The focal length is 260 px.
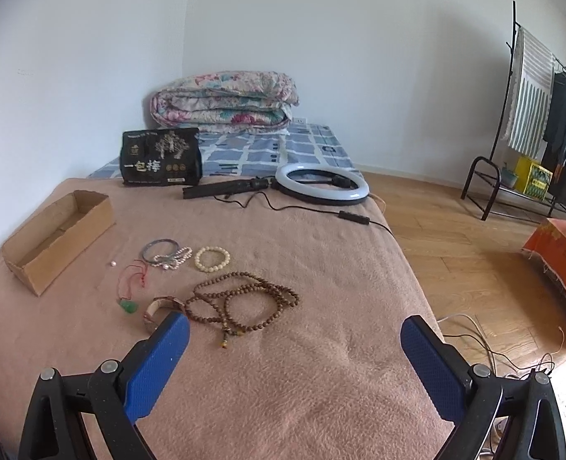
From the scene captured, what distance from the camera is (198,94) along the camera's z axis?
1.078 metres

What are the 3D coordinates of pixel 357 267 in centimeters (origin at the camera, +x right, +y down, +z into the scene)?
(12.3, 6.3, 40.8)

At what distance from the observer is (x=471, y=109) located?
1.411 m

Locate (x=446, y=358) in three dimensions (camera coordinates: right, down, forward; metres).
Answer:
(0.057, 0.045, 0.068)

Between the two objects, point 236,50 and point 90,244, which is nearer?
point 90,244

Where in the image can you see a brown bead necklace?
[245,304]

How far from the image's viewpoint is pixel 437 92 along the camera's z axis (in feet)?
4.591

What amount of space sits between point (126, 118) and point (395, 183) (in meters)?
1.696

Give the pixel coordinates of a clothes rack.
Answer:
(502,120)

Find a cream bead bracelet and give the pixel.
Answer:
(212, 258)

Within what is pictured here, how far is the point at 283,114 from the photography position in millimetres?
1158

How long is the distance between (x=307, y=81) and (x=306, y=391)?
5.502ft

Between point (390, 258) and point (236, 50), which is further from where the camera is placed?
point (236, 50)

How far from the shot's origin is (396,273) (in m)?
0.406

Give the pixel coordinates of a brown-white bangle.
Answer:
[158,310]

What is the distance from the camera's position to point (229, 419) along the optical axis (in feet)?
0.661

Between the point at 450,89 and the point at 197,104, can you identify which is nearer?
the point at 197,104

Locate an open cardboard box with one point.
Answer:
[58,236]

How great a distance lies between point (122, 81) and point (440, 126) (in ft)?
6.632

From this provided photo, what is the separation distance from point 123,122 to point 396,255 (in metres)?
1.203

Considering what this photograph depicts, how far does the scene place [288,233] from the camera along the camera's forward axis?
48.5 cm

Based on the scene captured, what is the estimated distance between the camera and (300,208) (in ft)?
1.869
